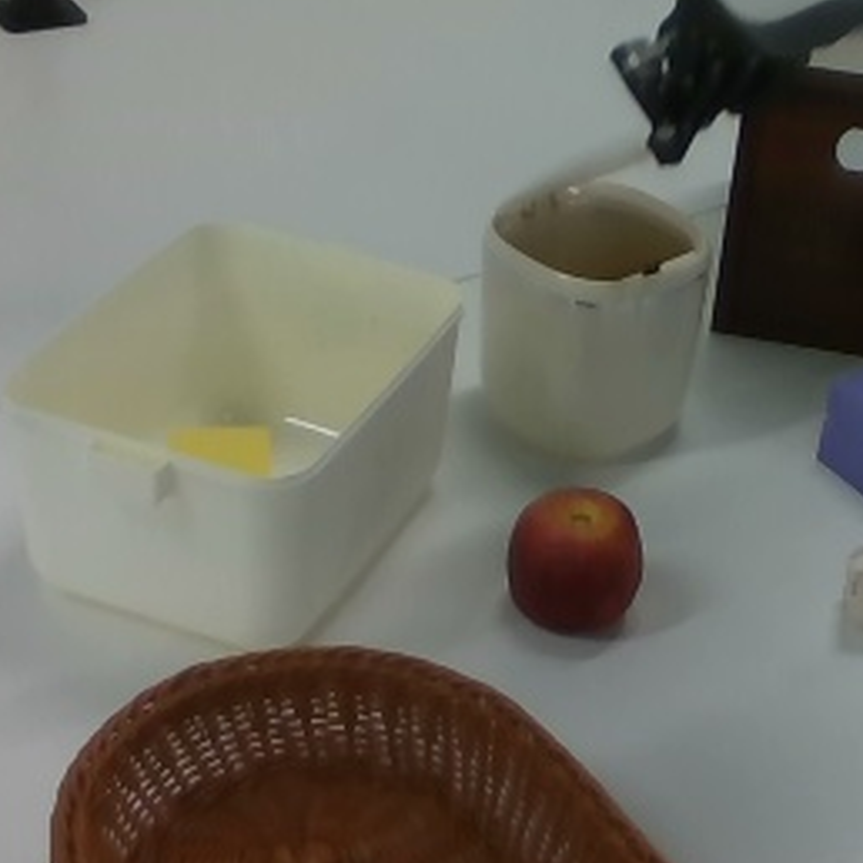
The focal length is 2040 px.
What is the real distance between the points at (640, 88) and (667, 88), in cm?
5.1
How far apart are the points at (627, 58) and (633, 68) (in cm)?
0.8
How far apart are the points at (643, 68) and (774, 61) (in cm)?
9.6
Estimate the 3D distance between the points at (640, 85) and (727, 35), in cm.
6.0
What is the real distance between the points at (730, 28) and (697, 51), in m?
0.039
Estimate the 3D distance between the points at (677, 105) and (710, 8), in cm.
9.4
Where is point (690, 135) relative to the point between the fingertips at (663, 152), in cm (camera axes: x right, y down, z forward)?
1.5, -0.7, -2.4
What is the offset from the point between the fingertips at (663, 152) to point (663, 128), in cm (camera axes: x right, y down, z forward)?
-0.1, -1.0, -3.0
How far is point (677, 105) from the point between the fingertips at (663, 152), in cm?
5.4
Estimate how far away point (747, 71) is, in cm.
115.6
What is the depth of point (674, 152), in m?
1.210
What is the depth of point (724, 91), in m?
1.166
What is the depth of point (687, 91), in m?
1.161
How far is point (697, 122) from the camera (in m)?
1.197
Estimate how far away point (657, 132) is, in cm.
120.3
